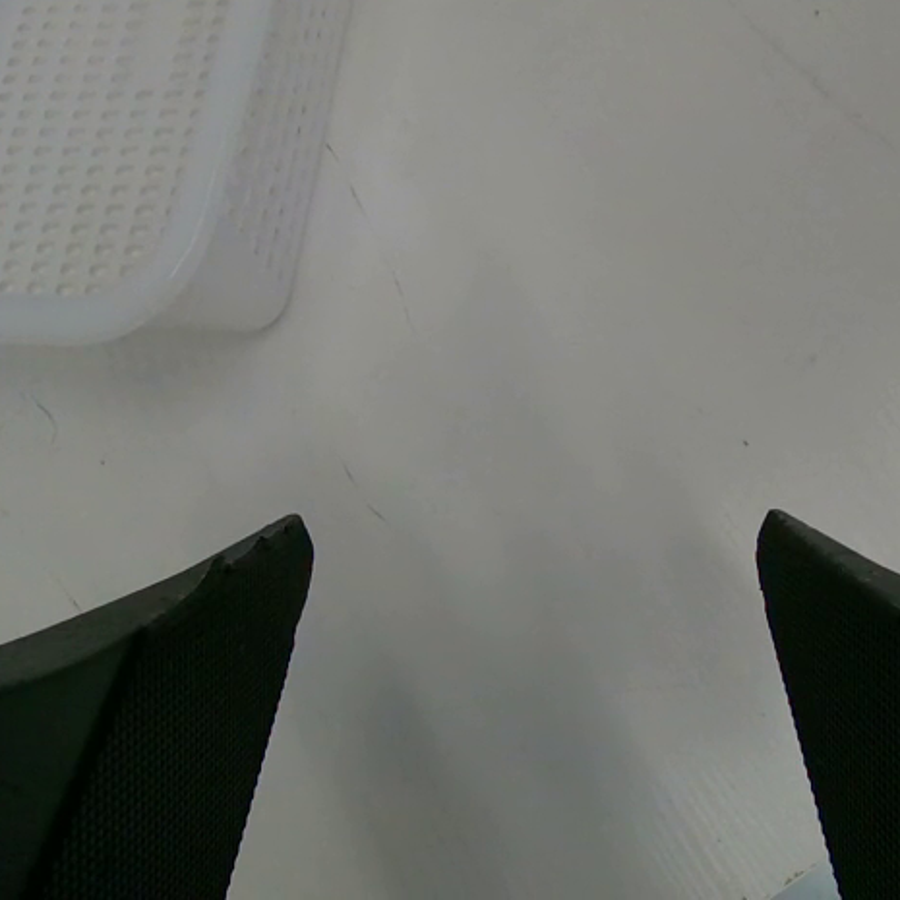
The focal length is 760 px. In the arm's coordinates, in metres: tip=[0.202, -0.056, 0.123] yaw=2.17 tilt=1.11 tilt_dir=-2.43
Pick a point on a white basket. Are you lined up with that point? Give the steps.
White basket: pixel (120, 124)
Spot straight below the gripper: (603, 555)
Offset right in the image ~ -0.214 m
Offset up in the image ~ 0.197 m
Image right, in the arm's axes = (cos(yaw), sin(yaw)) = (cos(2.17), sin(2.17)) = (-0.564, 0.826)
Image up, in the arm's axes = (-sin(yaw), cos(yaw)) = (-0.826, -0.564)
Move = offset right * image right + offset up * image up = -0.214 * (-0.564, 0.826) + 0.197 * (-0.826, -0.564) = (-0.042, -0.288) m
Target = tip + move = (0.202, -0.056) + (-0.042, -0.288) = (0.160, -0.344) m
Length of the move = sqrt((-0.042)**2 + (-0.288)**2) = 0.291 m
Lined up (within 0.02 m)? 0.291 >= 0.02, so no
